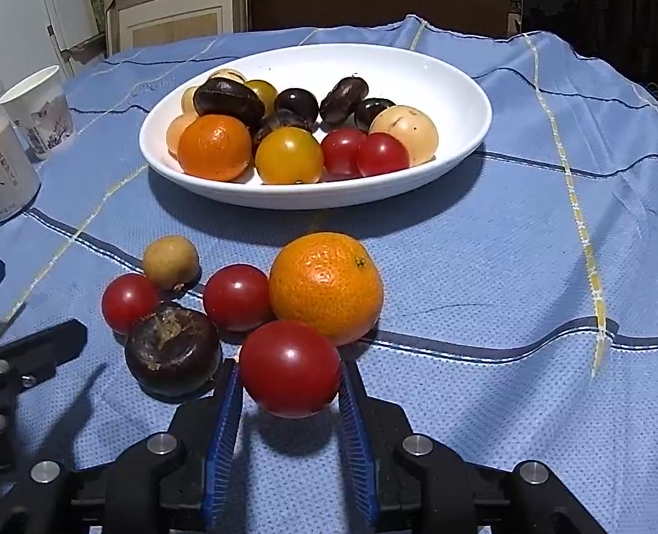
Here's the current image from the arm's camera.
the blue-clothed worktop seen at (577, 296) distance to camera (cm) = 15.7
the white bowl seen at (443, 92) camera depth (cm) = 29.2
the dark round fruit seen at (172, 351) distance to camera (cm) = 14.3
the spot at pixel (382, 182) distance to camera (cm) = 18.4
the spot at pixel (13, 103) behind the spot at pixel (297, 335) (depth) (cm) = 14.7
the spot at pixel (276, 392) depth from viewpoint (cm) = 10.7
more distant: the spot at pixel (249, 286) or the spot at pixel (538, 385) = spot at pixel (249, 286)
the spot at pixel (290, 76) depth from viewpoint (cm) = 34.8
